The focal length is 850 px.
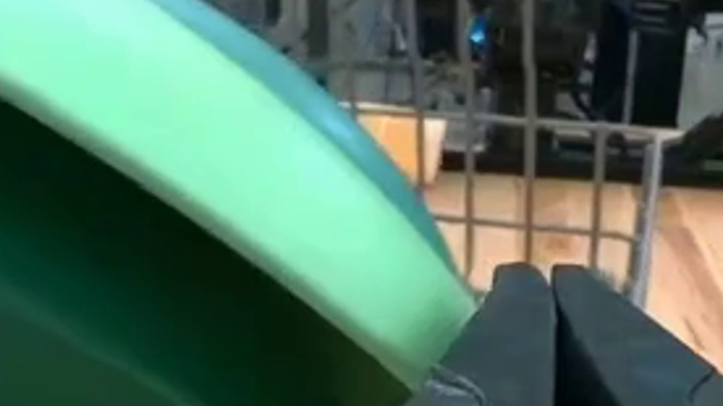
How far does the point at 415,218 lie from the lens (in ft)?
0.383

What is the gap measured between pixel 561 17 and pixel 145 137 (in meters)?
0.457

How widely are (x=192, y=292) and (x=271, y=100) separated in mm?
28

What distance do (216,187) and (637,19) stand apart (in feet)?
1.744

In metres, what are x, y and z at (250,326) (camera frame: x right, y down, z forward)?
(-0.014, 0.016, 0.116)

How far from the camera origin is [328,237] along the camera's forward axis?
95 millimetres

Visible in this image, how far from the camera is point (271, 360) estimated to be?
11.7cm

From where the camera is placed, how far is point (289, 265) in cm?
8.8

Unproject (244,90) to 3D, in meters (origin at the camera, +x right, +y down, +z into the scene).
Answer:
(-0.013, -0.013, 0.102)

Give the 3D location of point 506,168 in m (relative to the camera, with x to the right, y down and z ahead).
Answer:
(0.128, -0.030, 0.731)

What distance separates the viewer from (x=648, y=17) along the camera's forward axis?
21.99 inches

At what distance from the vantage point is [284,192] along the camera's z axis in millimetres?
95

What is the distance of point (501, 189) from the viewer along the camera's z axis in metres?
0.698

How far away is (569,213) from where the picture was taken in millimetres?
650

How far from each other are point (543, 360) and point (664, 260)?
1.739 ft

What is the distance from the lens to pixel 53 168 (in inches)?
4.16
